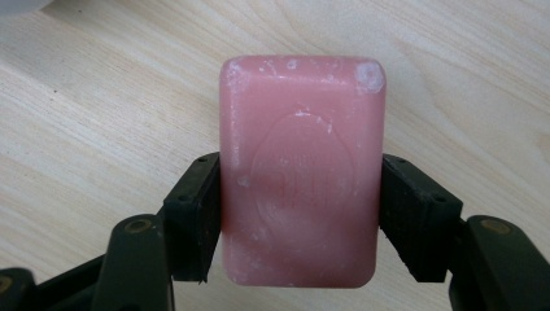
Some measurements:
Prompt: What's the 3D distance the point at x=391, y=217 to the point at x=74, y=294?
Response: 8.2 cm

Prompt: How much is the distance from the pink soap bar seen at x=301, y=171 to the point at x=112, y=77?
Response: 12.1 cm

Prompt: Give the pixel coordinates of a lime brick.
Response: I don't see any lime brick in this image.

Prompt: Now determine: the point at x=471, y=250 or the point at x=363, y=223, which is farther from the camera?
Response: the point at x=363, y=223

